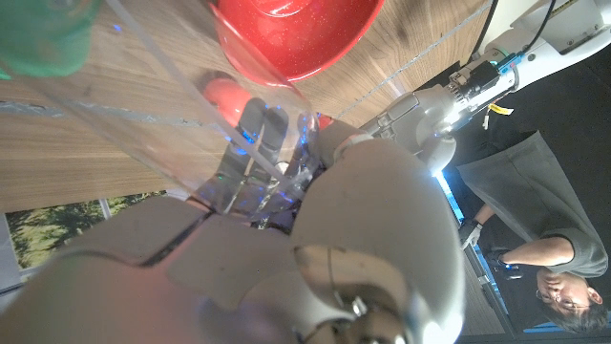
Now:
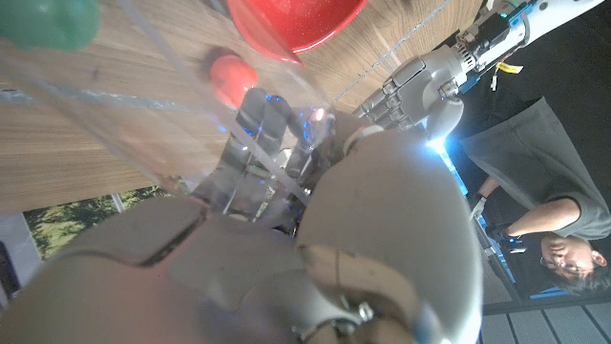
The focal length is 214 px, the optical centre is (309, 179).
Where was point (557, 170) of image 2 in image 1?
[552, 204]
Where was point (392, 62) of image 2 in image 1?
[390, 89]
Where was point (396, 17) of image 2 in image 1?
[392, 50]
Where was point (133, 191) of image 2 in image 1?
[122, 197]
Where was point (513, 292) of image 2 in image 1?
[505, 324]
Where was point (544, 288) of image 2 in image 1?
[538, 322]
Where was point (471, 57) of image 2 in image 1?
[463, 98]
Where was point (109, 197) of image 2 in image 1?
[96, 202]
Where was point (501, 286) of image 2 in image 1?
[494, 316]
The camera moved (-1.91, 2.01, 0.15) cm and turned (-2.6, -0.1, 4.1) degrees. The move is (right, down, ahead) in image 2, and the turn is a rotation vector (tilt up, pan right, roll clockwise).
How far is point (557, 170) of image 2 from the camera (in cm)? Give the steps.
Match in image 1: (552, 204)
Lens distortion: small
With the camera's turn undone = (552, 204) rotated by (2.6, 0.1, -4.1) degrees = (553, 177)
Parallax in y = 177 - 170 = 7 px, too small to triangulate
Depth by eye ≈ 113.4 cm
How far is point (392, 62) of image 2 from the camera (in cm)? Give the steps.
Match in image 1: (390, 89)
Lens distortion: small, but non-square pixels can throw off triangulation
Depth by eye ≈ 59.5 cm
